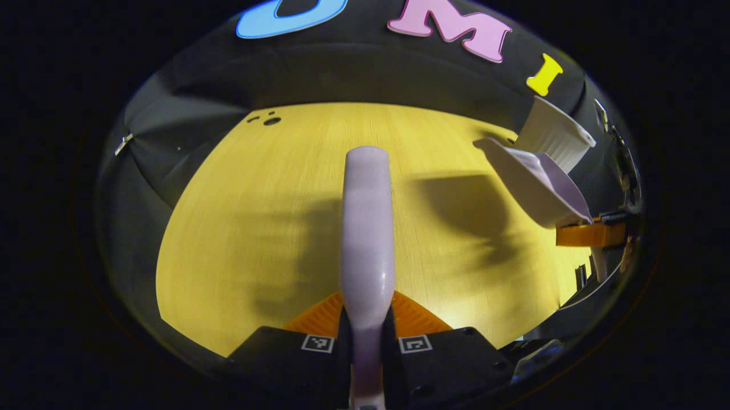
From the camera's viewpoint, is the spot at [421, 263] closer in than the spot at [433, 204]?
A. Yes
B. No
A
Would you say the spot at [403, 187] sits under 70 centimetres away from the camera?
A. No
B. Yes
B
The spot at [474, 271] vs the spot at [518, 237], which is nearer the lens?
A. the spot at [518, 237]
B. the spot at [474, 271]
B
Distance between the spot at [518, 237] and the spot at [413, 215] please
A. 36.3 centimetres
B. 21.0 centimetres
B
